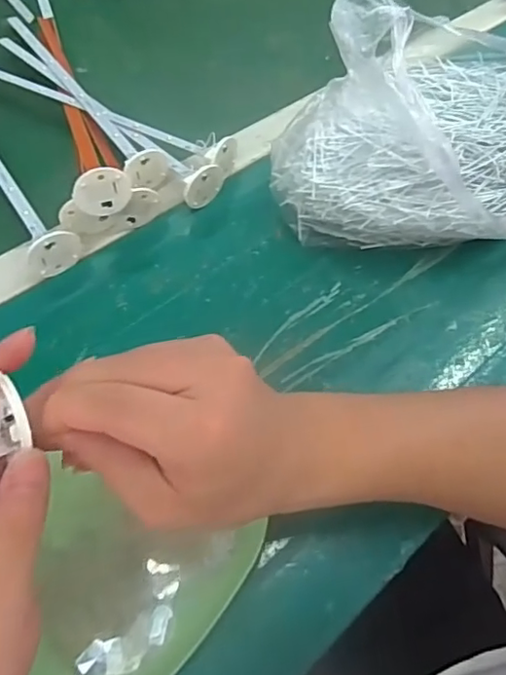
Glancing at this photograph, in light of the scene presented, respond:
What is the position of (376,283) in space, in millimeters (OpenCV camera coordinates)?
(97, -44, 422)

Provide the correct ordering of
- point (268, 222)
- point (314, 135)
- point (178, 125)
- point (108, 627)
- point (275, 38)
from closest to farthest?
point (108, 627) → point (314, 135) → point (268, 222) → point (178, 125) → point (275, 38)

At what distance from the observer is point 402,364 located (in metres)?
0.398

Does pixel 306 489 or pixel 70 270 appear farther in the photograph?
pixel 70 270

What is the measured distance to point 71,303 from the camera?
1.406 ft

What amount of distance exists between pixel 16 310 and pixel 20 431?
21.3 cm

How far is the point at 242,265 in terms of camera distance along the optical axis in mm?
433

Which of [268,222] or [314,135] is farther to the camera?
[268,222]

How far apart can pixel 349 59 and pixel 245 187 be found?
14.2 centimetres

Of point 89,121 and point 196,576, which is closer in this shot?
point 196,576

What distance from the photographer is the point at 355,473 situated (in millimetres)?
296

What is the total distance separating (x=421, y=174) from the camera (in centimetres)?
37.9

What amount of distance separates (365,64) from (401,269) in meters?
0.159

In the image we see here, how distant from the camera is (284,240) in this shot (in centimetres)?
44.1

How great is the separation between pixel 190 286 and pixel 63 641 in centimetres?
21.3

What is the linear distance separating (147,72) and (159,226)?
202mm

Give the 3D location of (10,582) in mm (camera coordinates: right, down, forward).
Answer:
(-86, 85, 247)

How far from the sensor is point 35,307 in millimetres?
429

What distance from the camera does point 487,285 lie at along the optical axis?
1.401 feet

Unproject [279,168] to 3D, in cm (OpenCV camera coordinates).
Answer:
(2.1, -13.3, 41.7)

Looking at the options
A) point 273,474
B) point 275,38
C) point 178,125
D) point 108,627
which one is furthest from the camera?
point 275,38

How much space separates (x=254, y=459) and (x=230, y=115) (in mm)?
359

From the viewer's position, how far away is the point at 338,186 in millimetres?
389
